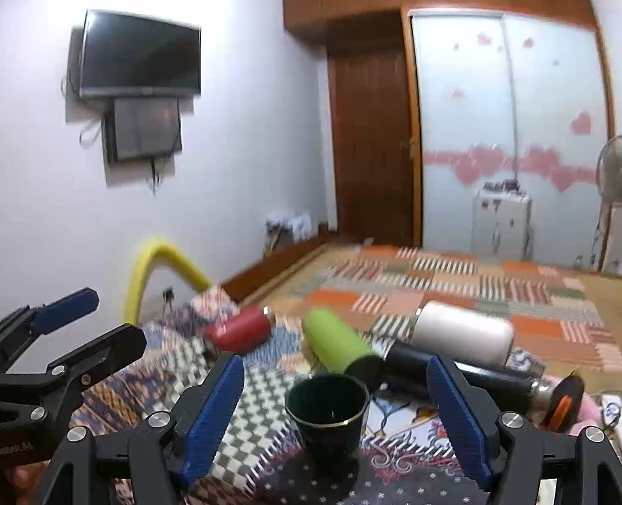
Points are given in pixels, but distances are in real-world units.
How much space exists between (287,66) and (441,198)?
5.444 feet

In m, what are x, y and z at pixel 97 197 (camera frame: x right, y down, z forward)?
(-0.915, -0.256, 1.083)

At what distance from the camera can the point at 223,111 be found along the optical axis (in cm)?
172.7

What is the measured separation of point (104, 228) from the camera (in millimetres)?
1128

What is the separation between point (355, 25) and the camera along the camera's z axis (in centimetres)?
209.0

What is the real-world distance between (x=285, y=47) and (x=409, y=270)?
2.178 metres

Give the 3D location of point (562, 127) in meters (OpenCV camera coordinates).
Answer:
(1.689, -0.927, 1.467)

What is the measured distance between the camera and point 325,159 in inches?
119.02

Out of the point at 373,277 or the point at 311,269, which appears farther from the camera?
the point at 311,269

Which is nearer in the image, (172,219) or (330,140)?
(172,219)

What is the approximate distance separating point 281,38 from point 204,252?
1878 mm

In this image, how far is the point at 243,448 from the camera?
0.929 feet

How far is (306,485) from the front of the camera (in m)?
0.233

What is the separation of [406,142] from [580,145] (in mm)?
1540

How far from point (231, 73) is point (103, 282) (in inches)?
57.50

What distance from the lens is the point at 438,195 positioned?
2.097 m

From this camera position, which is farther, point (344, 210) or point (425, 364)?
point (344, 210)

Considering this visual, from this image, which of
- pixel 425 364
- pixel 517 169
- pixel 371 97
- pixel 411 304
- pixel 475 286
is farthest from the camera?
pixel 371 97

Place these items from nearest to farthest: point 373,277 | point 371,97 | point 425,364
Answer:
point 425,364
point 373,277
point 371,97

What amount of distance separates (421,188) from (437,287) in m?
1.269

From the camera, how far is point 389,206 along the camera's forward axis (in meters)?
2.859

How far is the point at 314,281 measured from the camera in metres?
1.219

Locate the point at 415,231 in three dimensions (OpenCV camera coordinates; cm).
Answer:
(78.0, -16.7, 223.8)
